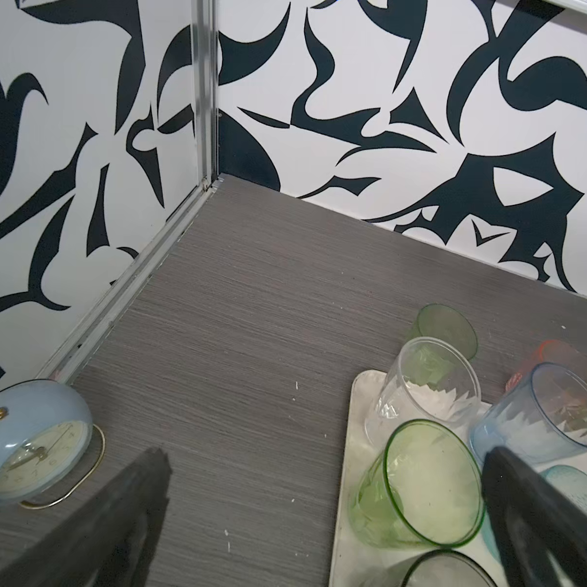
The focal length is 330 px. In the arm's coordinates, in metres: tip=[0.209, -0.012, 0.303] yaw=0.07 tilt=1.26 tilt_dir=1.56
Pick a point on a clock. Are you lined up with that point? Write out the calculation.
Clock: at (22, 439)
Spot straight below the gripper: (244, 576)
Offset right in the picture ≈ -0.185 m
Offset up in the picture ≈ 0.065 m
Picture right, in the arm's axes = (cos(yaw), sin(yaw)) = (cos(0.07), sin(0.07)) = (0.998, 0.070)
Picture up, in the arm's axes = (-sin(yaw), cos(yaw)) = (-0.070, 0.998)
Move = offset right × picture right + offset up × picture up = -0.185 × (0.998, 0.070) + 0.065 × (-0.070, 0.998) = (-0.189, 0.052) m
Target = tip + move = (0.209, -0.012) + (-0.189, 0.052) = (0.020, 0.040) m
Distance to move = √((-0.189)² + 0.052²) = 0.196 m
Lined up (within 0.02 m)? 0.196 ≥ 0.02, so no
